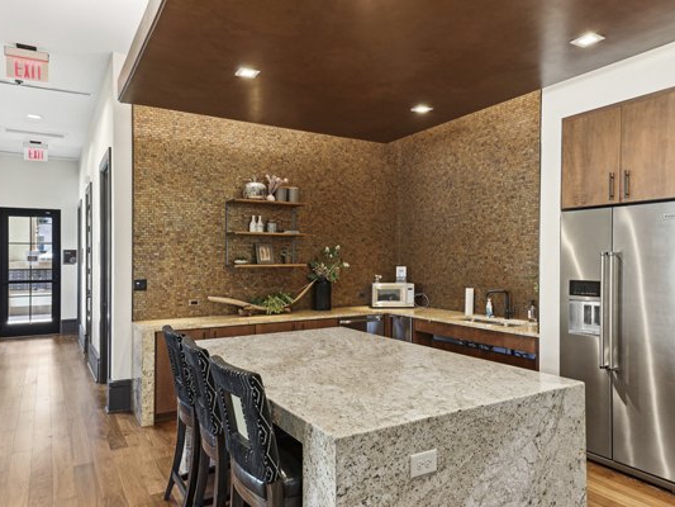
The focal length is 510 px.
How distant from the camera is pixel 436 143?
5679mm

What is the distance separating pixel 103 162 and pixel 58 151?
416 centimetres

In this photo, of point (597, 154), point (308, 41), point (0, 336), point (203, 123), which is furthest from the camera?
point (0, 336)

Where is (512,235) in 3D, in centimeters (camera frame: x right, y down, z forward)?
(163, -17, 472)

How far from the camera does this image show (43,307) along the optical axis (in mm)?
9226

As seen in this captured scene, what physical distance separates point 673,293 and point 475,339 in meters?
1.61

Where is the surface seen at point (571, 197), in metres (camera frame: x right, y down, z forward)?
(1.68, -0.40, 3.62)

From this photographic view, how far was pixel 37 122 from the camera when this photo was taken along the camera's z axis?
271 inches

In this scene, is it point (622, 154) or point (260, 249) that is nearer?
point (622, 154)

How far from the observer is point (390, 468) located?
161cm

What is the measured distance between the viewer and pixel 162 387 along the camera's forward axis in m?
4.30

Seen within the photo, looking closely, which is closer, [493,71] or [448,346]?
[493,71]

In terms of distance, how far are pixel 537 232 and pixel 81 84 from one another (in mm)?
4828

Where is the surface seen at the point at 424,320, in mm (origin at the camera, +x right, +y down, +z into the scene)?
(850, 646, 4922)

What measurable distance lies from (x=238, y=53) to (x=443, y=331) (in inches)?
118

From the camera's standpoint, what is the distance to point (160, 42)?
2.85 metres

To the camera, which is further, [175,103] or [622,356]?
[175,103]

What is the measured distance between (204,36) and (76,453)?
3.02 meters

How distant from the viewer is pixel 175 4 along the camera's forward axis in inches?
95.6

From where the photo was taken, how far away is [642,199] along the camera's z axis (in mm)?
3166

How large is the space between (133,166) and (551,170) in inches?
142

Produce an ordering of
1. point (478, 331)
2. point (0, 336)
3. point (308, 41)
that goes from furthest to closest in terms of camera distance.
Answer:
point (0, 336) > point (478, 331) > point (308, 41)

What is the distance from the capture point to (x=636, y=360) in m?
3.20
